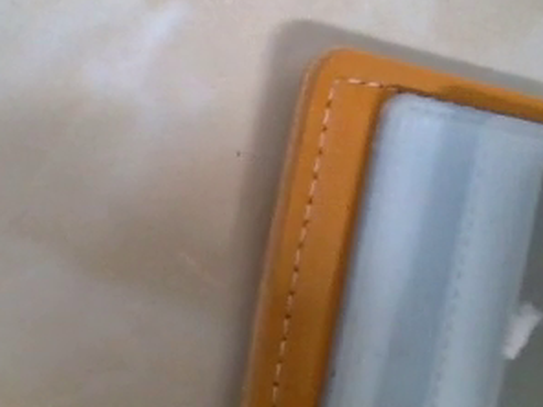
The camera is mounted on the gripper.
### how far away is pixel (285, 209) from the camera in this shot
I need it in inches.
The depth is 3.6 inches.

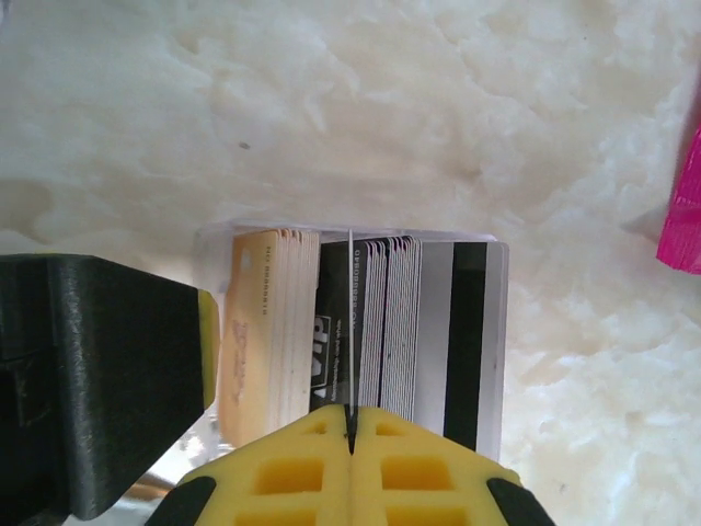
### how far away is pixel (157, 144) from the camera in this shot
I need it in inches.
The depth is 7.8 inches.

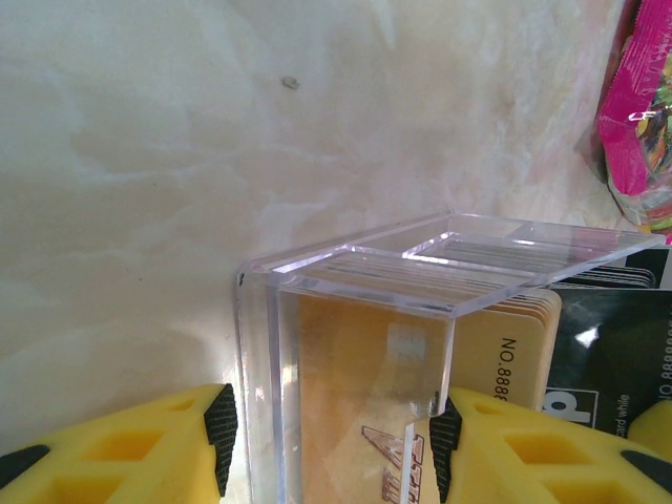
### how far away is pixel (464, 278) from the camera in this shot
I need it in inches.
The depth is 3.7 inches.

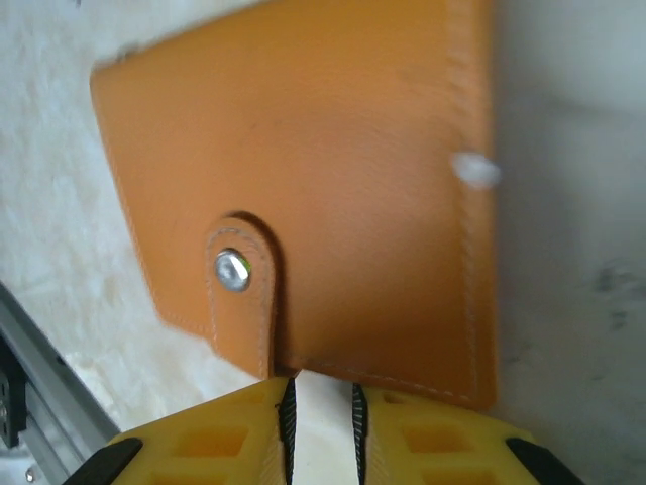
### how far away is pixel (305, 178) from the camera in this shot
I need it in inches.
The depth is 3.1 inches.

